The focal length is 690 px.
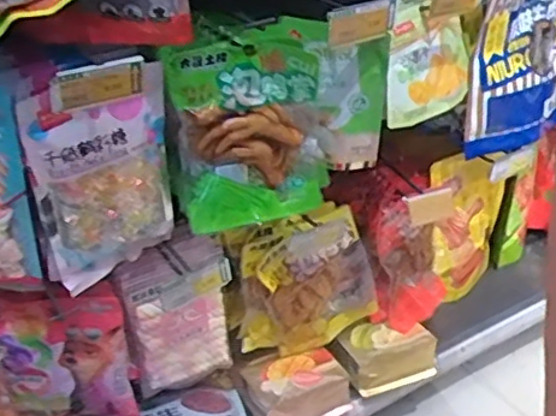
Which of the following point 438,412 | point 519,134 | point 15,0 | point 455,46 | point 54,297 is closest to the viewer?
point 15,0

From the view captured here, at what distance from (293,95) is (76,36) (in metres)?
0.249

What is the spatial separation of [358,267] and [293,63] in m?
0.382

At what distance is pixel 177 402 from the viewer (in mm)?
1028

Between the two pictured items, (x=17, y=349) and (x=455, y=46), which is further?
(x=455, y=46)

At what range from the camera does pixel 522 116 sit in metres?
1.078

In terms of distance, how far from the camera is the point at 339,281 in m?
1.053

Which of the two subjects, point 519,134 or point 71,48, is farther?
point 519,134

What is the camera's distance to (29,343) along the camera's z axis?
88.5 cm

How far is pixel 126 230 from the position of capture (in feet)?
2.710

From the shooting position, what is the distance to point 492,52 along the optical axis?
3.316 feet

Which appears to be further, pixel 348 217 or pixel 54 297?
pixel 348 217

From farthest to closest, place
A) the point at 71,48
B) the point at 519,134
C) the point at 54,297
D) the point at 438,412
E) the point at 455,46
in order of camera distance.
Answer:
the point at 438,412, the point at 519,134, the point at 455,46, the point at 54,297, the point at 71,48

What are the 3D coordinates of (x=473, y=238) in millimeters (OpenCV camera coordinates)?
(355, 56, 1245)

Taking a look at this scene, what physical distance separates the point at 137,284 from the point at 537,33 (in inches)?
27.53

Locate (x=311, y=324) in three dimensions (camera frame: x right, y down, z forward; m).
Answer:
(0.051, 0.180, 1.069)

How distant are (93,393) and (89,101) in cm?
41.8

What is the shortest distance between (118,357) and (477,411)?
0.673 m

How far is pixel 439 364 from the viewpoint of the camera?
1.166 metres

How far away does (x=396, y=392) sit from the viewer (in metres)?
1.126

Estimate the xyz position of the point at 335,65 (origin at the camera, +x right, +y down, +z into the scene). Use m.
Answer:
(0.072, -0.179, 0.872)

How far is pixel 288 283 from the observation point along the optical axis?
1.000 metres

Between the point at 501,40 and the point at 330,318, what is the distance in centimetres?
49.1
